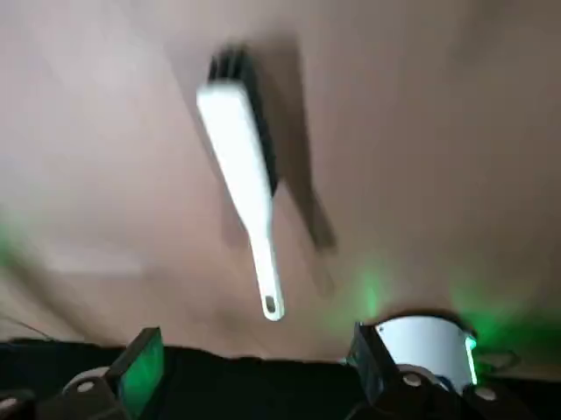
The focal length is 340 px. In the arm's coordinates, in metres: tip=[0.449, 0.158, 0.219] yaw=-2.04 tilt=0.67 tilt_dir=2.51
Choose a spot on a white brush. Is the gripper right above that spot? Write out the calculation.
White brush: at (223, 101)
Where the gripper would land: (301, 108)
Gap right in the image ~ -0.059 m
Gap up in the image ~ 0.025 m
Image right, in the arm's axes = (cos(yaw), sin(yaw)) = (cos(-2.04), sin(-2.04)) = (-0.452, -0.892)
Image up, in the arm's axes = (-sin(yaw), cos(yaw)) = (0.892, -0.452)
Move = gap right * image right + gap up * image up = -0.059 * (-0.452, -0.892) + 0.025 * (0.892, -0.452) = (0.049, 0.041) m
New position = tip + move = (0.449, 0.158) + (0.049, 0.041) = (0.498, 0.199) m
Length of the move = sqrt(0.049**2 + 0.041**2) = 0.064 m
Lined up (within 0.02 m)? 0.064 >= 0.02, so no
